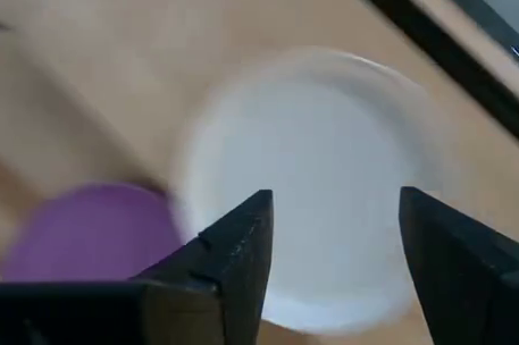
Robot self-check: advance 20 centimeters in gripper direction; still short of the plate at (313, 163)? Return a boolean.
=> False
